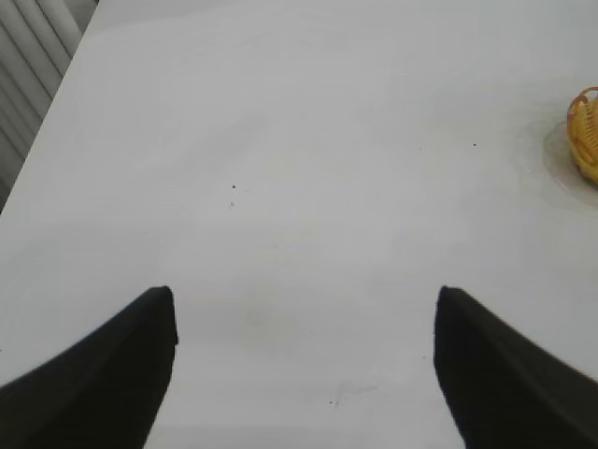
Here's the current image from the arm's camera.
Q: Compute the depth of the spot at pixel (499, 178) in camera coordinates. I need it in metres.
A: Close to 0.436 m.
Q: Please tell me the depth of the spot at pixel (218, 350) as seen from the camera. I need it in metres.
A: It's roughly 0.350 m from the lens.
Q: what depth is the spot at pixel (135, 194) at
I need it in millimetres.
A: Roughly 435 mm.
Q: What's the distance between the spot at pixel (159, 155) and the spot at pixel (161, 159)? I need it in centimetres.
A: It comes to 0.6 cm.
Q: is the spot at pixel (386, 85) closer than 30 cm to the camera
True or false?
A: false
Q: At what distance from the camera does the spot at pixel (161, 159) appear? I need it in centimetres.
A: The depth is 45.8 cm.
